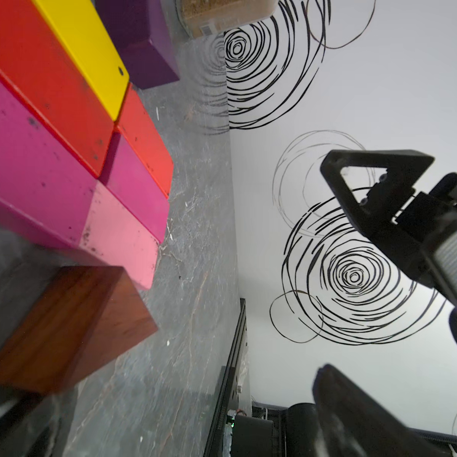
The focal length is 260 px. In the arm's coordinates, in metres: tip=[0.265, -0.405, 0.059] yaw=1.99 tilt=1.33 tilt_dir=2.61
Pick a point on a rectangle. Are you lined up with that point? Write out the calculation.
Rectangle: at (3, 29)
Where the gripper would land if lowered straight down: (79, 361)
Error right in the picture ≈ -0.052 m
Error up in the picture ≈ 0.097 m
Picture right, in the arm's axes = (cos(yaw), sin(yaw)) = (cos(1.99), sin(1.99)) = (-0.407, 0.913)
Picture up, in the arm's axes = (-sin(yaw), cos(yaw)) = (-0.913, -0.407)
Move = error right × picture right + error up × picture up = -0.052 × (-0.407, 0.913) + 0.097 × (-0.913, -0.407) = (-0.067, -0.087) m
Target = tip + move = (0.265, -0.405) + (-0.067, -0.087) = (0.198, -0.492) m
Distance to move = √((-0.067)² + (-0.087)²) = 0.110 m
Lined up (within 0.02 m)? 0.110 ≥ 0.02, so no
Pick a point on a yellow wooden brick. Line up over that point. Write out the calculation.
Yellow wooden brick: at (72, 18)
Where the gripper would land if lowered straight down: (79, 361)
Error right in the picture ≈ -0.030 m
Error up in the picture ≈ 0.122 m
Picture right, in the arm's axes = (cos(yaw), sin(yaw)) = (cos(1.99), sin(1.99)) = (-0.407, 0.913)
Picture up, in the arm's axes = (-sin(yaw), cos(yaw)) = (-0.913, -0.407)
Move = error right × picture right + error up × picture up = -0.030 × (-0.407, 0.913) + 0.122 × (-0.913, -0.407) = (-0.099, -0.077) m
Target = tip + move = (0.265, -0.405) + (-0.099, -0.077) = (0.166, -0.482) m
Distance to move = √((-0.099)² + (-0.077)²) = 0.125 m
Lined up before the move (within 0.02 m)? 0.125 ≥ 0.02, so no
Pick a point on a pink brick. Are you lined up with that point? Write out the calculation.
Pink brick: at (125, 176)
Where the gripper would land if lowered straight down: (79, 361)
Error right in the picture ≈ 0.007 m
Error up in the picture ≈ 0.078 m
Picture right, in the arm's axes = (cos(yaw), sin(yaw)) = (cos(1.99), sin(1.99)) = (-0.407, 0.913)
Picture up, in the arm's axes = (-sin(yaw), cos(yaw)) = (-0.913, -0.407)
Move = error right × picture right + error up × picture up = 0.007 × (-0.407, 0.913) + 0.078 × (-0.913, -0.407) = (-0.074, -0.025) m
Target = tip + move = (0.265, -0.405) + (-0.074, -0.025) = (0.191, -0.430) m
Distance to move = √((-0.074)² + (-0.025)²) = 0.078 m
Lined up (within 0.02 m)? 0.078 ≥ 0.02, so no
